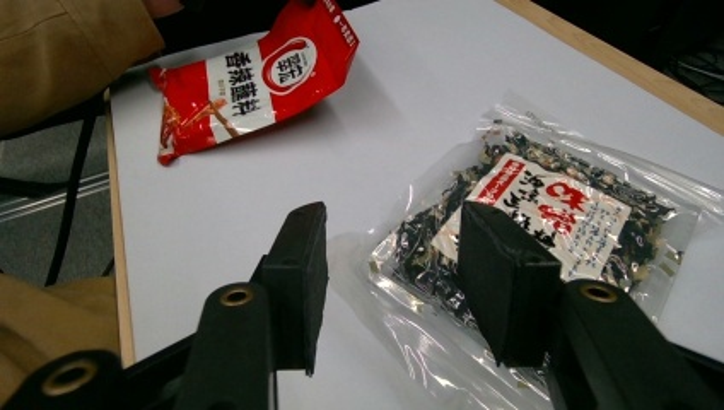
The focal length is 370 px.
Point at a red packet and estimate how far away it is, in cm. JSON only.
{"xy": [256, 77], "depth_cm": 38.7}
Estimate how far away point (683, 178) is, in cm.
28.9
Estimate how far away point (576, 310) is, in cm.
6.2
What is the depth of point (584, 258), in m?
0.245
